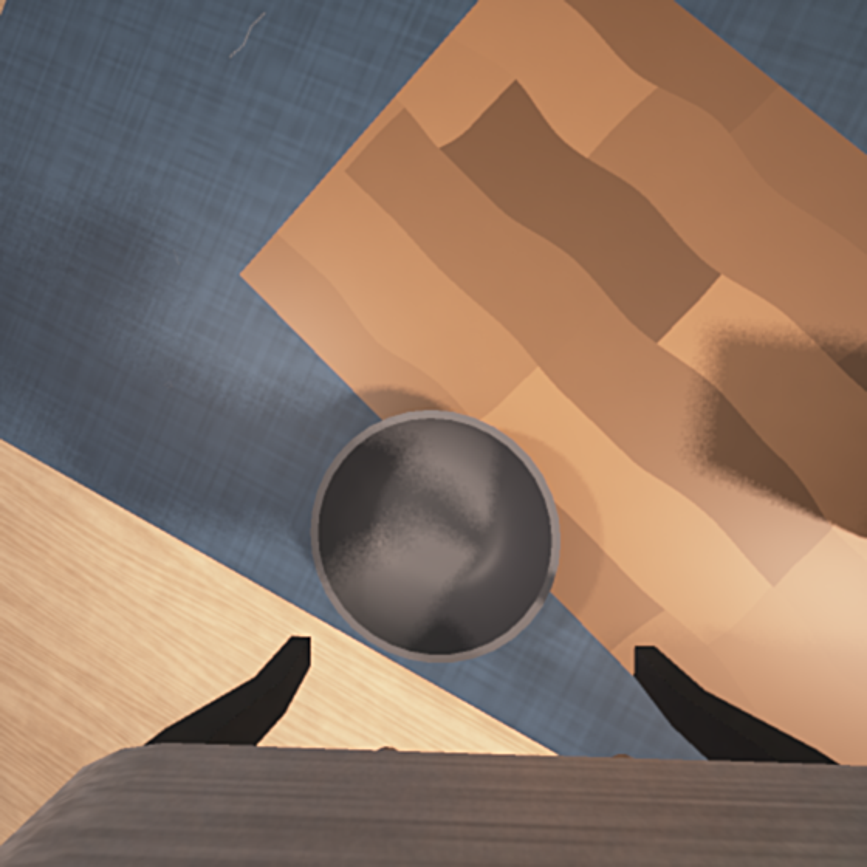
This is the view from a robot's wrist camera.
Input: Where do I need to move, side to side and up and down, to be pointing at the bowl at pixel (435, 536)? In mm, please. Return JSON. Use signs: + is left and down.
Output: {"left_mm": 11, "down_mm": -19}
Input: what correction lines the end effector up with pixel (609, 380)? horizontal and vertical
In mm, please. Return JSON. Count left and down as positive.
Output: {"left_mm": -61, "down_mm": -87}
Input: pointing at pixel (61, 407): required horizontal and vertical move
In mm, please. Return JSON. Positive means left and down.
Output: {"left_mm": 202, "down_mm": -76}
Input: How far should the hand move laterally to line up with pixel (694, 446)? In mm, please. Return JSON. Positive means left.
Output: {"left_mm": -94}
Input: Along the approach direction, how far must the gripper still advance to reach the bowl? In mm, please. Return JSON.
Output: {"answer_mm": 62}
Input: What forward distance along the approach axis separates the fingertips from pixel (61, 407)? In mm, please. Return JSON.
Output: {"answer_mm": 93}
